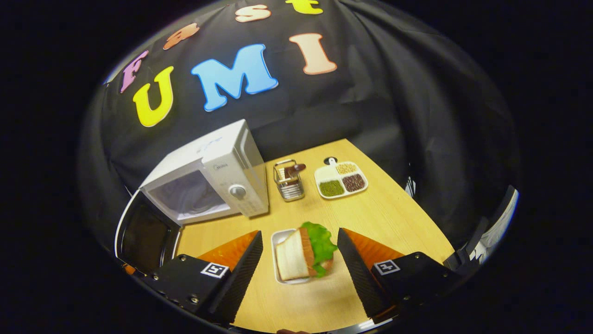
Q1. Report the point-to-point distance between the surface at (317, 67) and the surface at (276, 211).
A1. Close to 69.7 cm.

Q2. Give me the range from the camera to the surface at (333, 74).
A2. 54.4 cm, roughly.

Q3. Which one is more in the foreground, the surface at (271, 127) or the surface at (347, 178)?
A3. Going with the surface at (347, 178).

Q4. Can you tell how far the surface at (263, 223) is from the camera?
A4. 39.3 cm.

